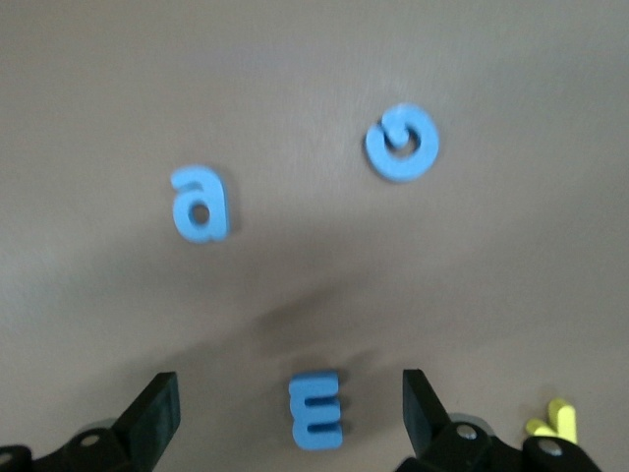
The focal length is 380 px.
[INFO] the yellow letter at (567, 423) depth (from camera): 186 millimeters
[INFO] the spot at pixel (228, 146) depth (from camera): 174 millimeters
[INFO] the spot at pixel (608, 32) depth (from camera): 170 millimeters
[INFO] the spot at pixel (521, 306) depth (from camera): 187 millimeters
